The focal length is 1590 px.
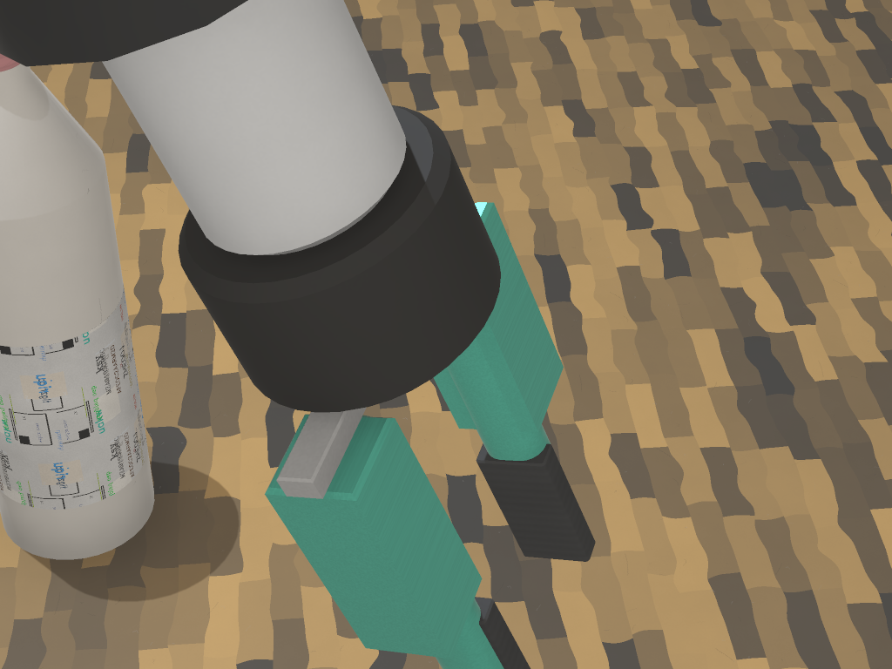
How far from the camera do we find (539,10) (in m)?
1.423

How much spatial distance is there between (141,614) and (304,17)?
647 millimetres

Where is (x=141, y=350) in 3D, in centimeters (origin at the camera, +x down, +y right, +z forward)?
(1.1, -20.0, 104.4)

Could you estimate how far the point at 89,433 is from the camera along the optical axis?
2.780 ft

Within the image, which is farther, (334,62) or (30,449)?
(30,449)

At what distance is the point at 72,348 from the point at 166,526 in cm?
15.3

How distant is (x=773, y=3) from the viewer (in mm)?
1438

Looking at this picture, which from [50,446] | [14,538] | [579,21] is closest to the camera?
[50,446]

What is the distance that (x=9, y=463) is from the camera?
0.859 metres

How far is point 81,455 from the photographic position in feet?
2.799

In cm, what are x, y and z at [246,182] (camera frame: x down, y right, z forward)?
(-2.7, -3.6, 28.2)

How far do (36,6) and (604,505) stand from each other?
2.382 ft

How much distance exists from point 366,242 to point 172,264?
0.846 metres

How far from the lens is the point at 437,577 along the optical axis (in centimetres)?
33.8

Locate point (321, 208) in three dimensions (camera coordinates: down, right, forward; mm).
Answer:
(-23, -23, 288)

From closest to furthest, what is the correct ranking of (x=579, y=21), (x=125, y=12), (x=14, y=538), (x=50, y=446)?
(x=125, y=12)
(x=50, y=446)
(x=14, y=538)
(x=579, y=21)

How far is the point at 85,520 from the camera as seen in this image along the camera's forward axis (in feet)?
2.894

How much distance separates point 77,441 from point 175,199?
1.215 ft

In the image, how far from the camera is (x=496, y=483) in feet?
1.317

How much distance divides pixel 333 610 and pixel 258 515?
0.087m

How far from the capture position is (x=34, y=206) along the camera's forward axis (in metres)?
0.755

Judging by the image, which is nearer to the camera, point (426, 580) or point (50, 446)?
point (426, 580)
